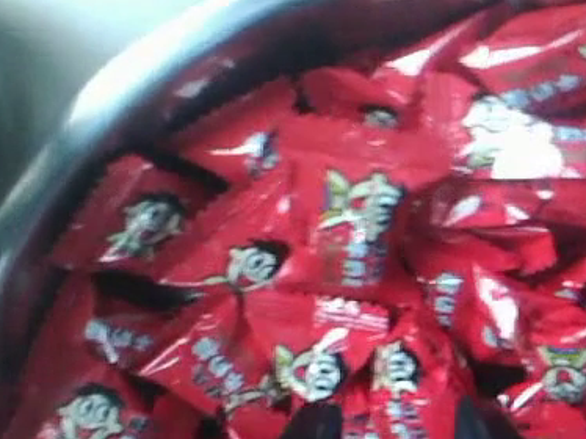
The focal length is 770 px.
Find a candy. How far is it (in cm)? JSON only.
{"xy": [141, 204], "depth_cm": 15.5}
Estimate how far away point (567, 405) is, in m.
0.161
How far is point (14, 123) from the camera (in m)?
0.171
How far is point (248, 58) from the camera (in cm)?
14.8
